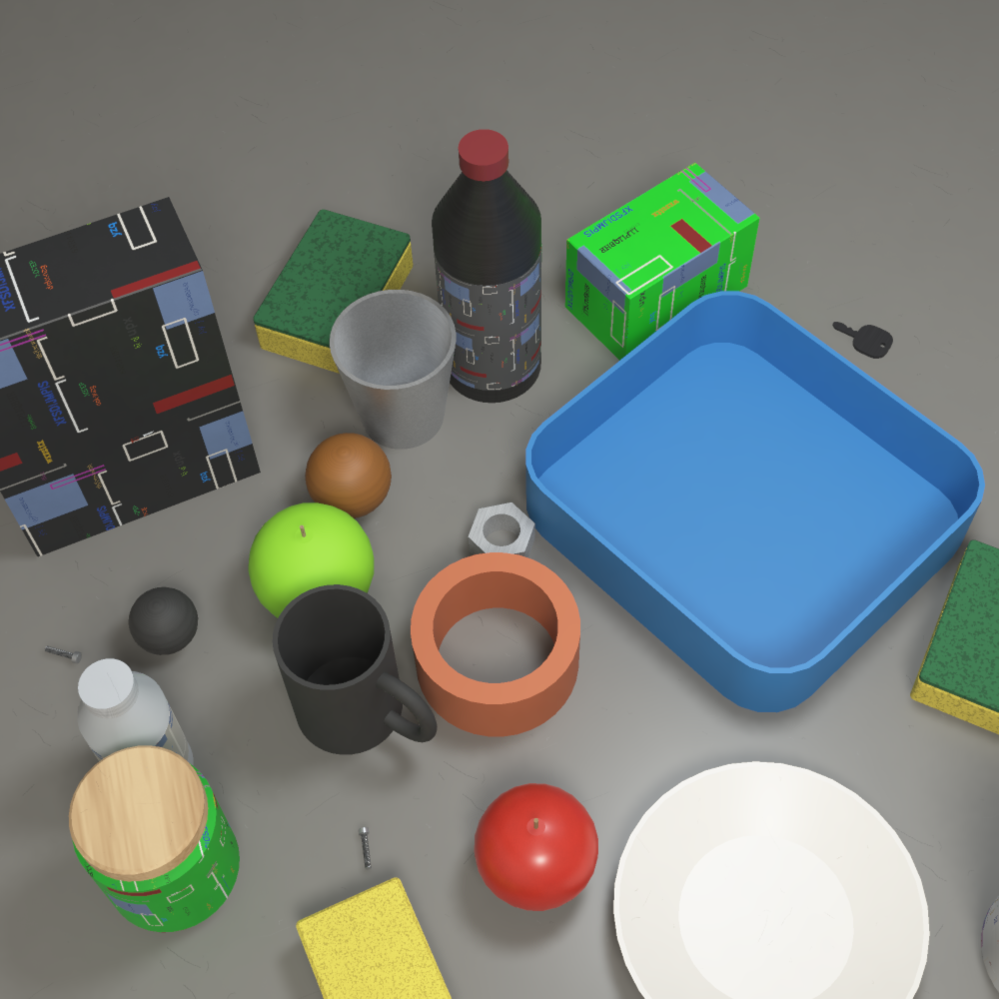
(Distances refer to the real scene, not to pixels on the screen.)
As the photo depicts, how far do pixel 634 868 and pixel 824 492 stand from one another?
0.299m

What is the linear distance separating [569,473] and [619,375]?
7.4 cm

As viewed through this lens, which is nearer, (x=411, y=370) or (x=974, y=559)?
(x=974, y=559)

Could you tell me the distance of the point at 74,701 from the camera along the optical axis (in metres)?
0.939

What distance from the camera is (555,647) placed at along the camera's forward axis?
0.898m

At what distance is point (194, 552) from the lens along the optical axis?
39.16 inches

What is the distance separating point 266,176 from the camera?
3.856ft

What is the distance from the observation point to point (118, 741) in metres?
0.829

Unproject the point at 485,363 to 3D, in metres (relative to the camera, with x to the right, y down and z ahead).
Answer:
(-0.010, -0.092, 1.015)

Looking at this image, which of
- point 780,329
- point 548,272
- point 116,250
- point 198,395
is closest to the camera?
point 116,250

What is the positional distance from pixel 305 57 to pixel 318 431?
0.380 meters

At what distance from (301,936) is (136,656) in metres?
0.226

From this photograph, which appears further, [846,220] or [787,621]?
[846,220]

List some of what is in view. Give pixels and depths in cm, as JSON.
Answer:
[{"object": "sponge", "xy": [329, 284], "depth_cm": 107.0}, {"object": "mug", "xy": [338, 652], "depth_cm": 94.0}]

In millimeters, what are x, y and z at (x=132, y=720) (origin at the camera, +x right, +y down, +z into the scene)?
(-202, 122, 826)

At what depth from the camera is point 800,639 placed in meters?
0.947

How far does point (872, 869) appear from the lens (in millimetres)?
858

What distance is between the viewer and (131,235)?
86.3 centimetres
